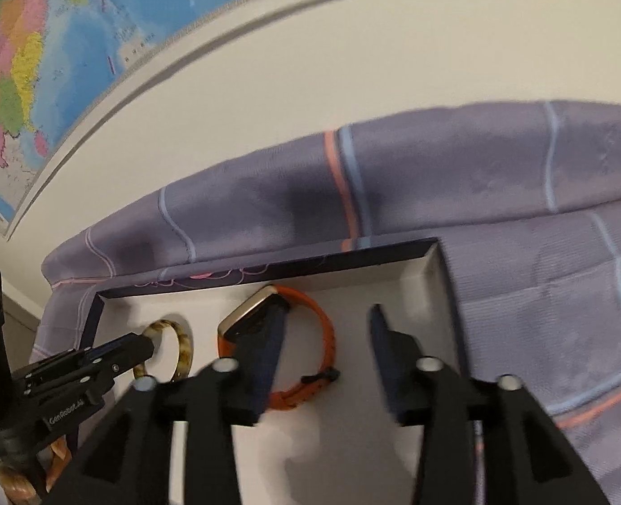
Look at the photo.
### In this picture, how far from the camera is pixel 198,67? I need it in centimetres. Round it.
Approximately 15cm.

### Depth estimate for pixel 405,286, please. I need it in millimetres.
145mm from the camera.

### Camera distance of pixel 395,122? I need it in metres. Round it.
About 0.17m.

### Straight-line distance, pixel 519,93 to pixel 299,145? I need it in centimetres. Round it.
It comes to 18cm.

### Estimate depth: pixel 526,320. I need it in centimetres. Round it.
It's about 11cm away.

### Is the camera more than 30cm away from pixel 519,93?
no

